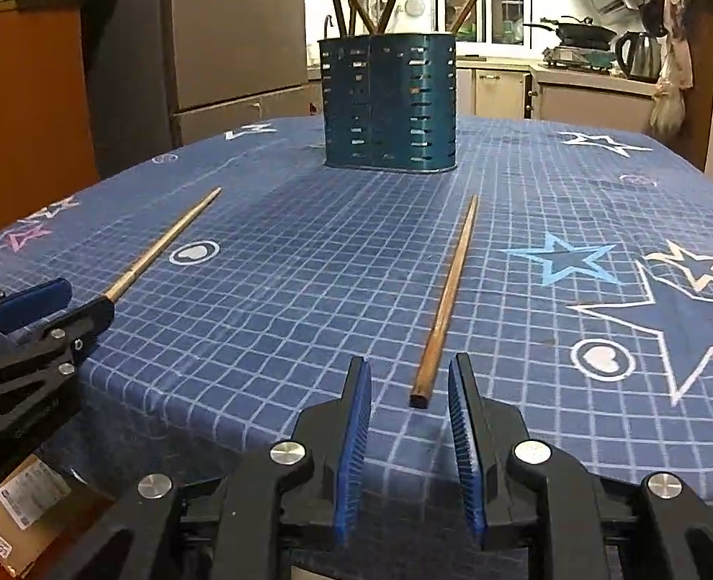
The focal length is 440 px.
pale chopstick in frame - yes
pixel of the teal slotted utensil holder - <389, 104>
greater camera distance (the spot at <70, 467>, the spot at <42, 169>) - the spot at <42, 169>
